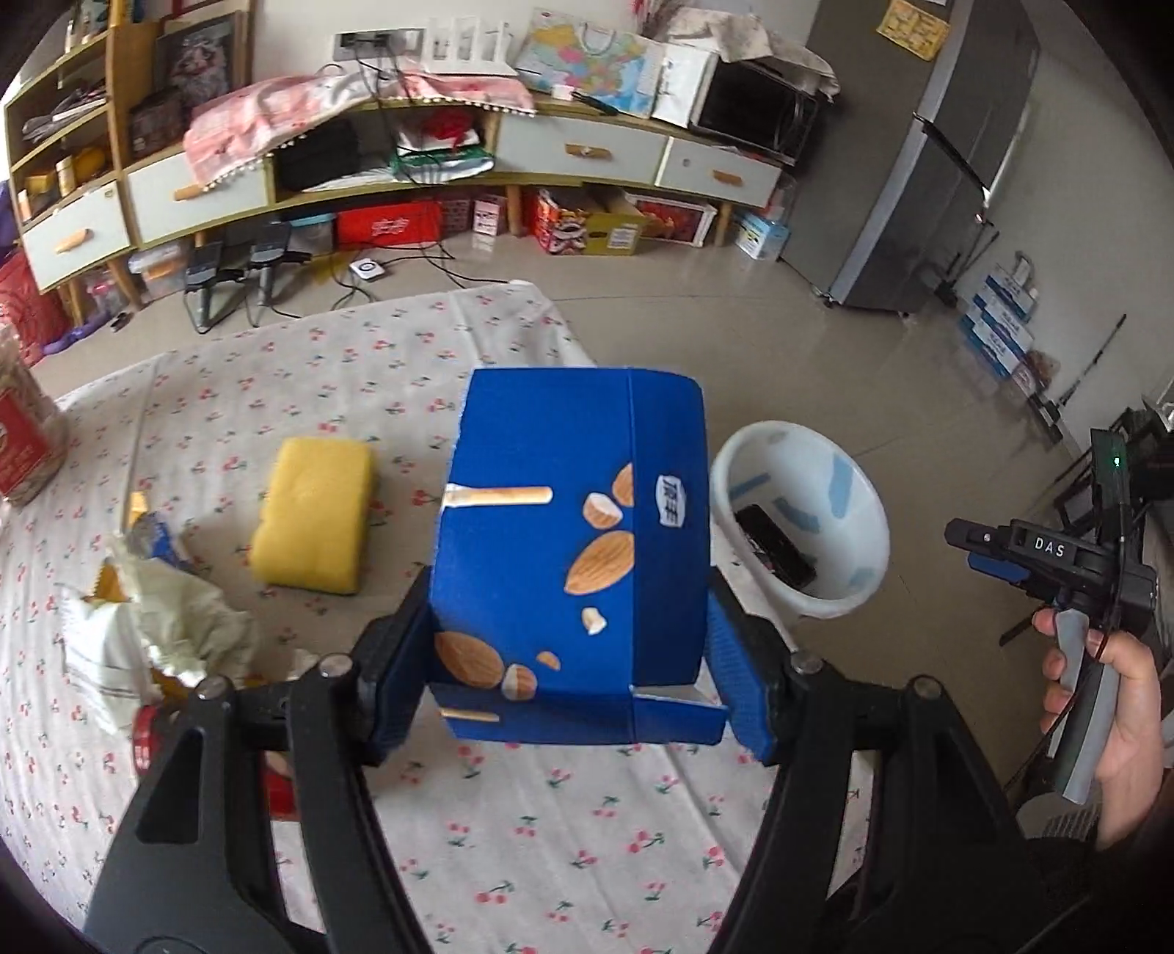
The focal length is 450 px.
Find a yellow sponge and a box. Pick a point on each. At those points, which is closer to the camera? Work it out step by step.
Yellow sponge: at (307, 541), depth ≈ 20.3 cm
Box: at (572, 538), depth ≈ 10.1 cm
Compare the depths: 10.1 < 20.3
Answer: box
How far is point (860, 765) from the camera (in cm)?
19.8
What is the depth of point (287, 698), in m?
0.06
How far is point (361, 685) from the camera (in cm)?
6.8
